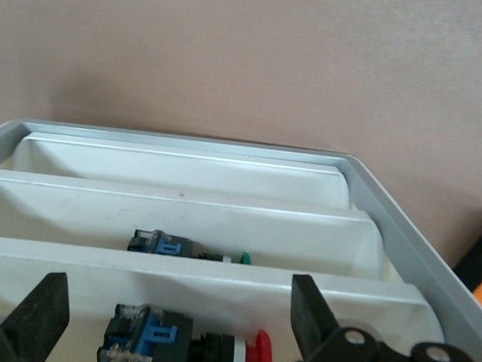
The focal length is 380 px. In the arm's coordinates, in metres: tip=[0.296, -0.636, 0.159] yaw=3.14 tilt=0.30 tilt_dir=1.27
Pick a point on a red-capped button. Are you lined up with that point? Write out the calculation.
Red-capped button: pixel (182, 354)
Spot straight below the gripper: (183, 282)
Error right in the image ~ 0.000 m
Error up in the image ~ -0.026 m
Image right, in the arm's axes = (cos(yaw), sin(yaw)) = (cos(3.14), sin(3.14)) = (-1.000, 0.002)
Image up, in the arm's axes = (-sin(yaw), cos(yaw)) = (-0.002, -1.000)
Move = error right * image right + error up * image up = 0.000 * (-1.000, 0.002) + (-0.026) * (-0.002, -1.000) = (0.000, 0.026) m
Target = tip + move = (0.296, -0.636) + (0.000, 0.026) = (0.296, -0.610) m
Length of the move = sqrt(0.000**2 + 0.026**2) = 0.026 m
Lined up (within 0.02 m)? 0.026 >= 0.02, so no
